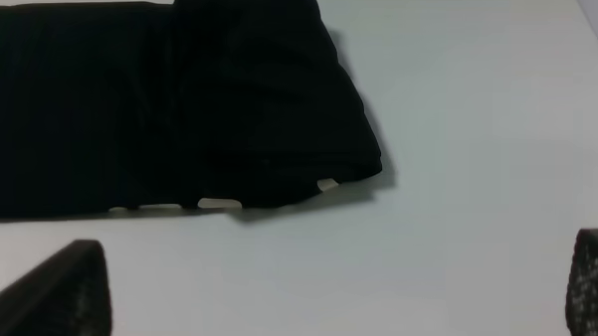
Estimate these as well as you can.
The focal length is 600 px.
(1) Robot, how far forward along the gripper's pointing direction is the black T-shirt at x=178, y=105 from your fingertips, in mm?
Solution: Close to 350 millimeters.
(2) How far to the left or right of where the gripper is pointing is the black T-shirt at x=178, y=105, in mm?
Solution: I'd say 103 millimeters to the left.
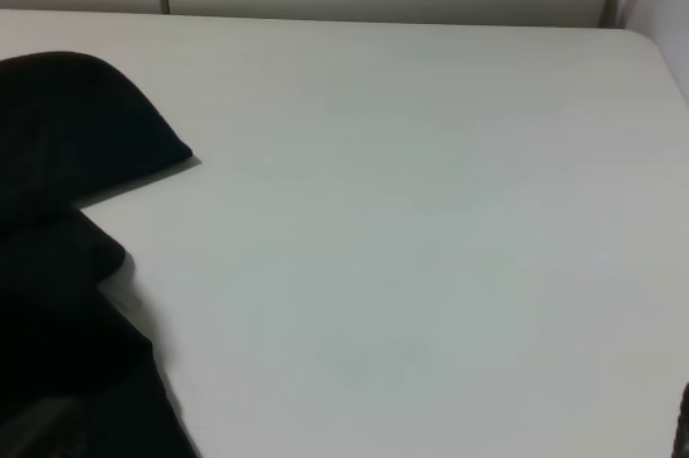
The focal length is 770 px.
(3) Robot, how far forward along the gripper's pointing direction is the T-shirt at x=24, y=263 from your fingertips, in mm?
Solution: Close to 325 millimeters.
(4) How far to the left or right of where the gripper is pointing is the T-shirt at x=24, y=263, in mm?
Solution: I'd say 188 millimeters to the left.
